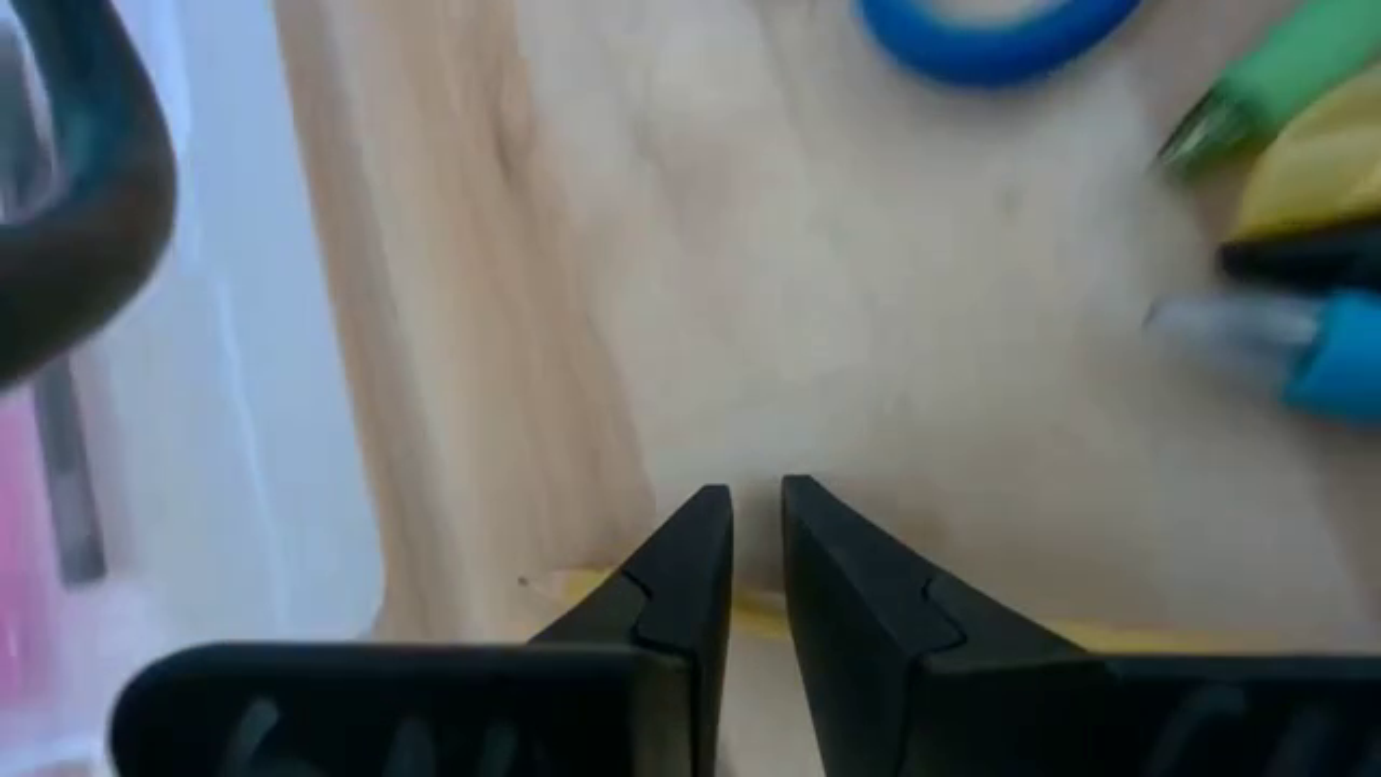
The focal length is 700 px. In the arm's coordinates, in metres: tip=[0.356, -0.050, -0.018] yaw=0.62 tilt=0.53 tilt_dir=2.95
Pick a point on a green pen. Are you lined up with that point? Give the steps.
Green pen: at (1321, 46)
Going straight down, the gripper lands at: (760, 518)
Gap right in the picture ≈ 0.067 m
Gap up in the picture ≈ 0.056 m
Picture right, in the arm's axes = (cos(yaw), sin(yaw)) = (cos(0.62), sin(0.62)) = (0.814, 0.581)
Picture up, in the arm's axes = (-sin(yaw), cos(yaw)) = (-0.581, 0.814)
Move = gap right × picture right + gap up × picture up = 0.067 × (0.814, 0.581) + 0.056 × (-0.581, 0.814) = (0.022, 0.085) m
New position = tip + move = (0.356, -0.050) + (0.022, 0.085) = (0.378, 0.035) m
Length of the move = √(0.022² + 0.085²) = 0.088 m
Lined up (within 0.02 m)? 0.088 ≥ 0.02, so no
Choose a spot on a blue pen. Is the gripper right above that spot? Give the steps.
Blue pen: at (1297, 344)
Going straight down, the gripper lands at: (760, 518)
Gap right in the picture ≈ 0.065 m
Gap up in the picture ≈ 0.025 m
Picture right, in the arm's axes = (cos(yaw), sin(yaw)) = (cos(0.62), sin(0.62)) = (0.814, 0.581)
Picture up, in the arm's axes = (-sin(yaw), cos(yaw)) = (-0.581, 0.814)
Move = gap right × picture right + gap up × picture up = 0.065 × (0.814, 0.581) + 0.025 × (-0.581, 0.814) = (0.038, 0.058) m
New position = tip + move = (0.356, -0.050) + (0.038, 0.058) = (0.394, 0.008) m
Length of the move = √(0.038² + 0.058²) = 0.069 m
Lined up (within 0.02 m)? 0.069 ≥ 0.02, so no
